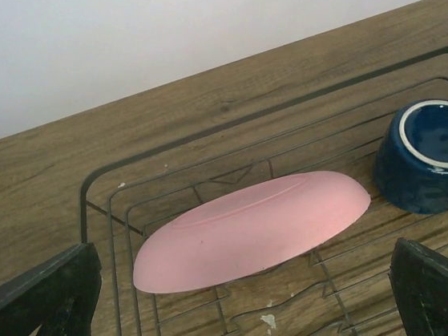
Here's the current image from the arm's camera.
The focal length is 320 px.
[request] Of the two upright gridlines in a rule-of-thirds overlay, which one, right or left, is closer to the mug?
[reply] right
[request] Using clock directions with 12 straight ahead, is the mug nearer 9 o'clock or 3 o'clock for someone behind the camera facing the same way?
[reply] 3 o'clock
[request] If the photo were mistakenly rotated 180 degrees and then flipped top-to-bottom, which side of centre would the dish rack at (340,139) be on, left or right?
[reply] left
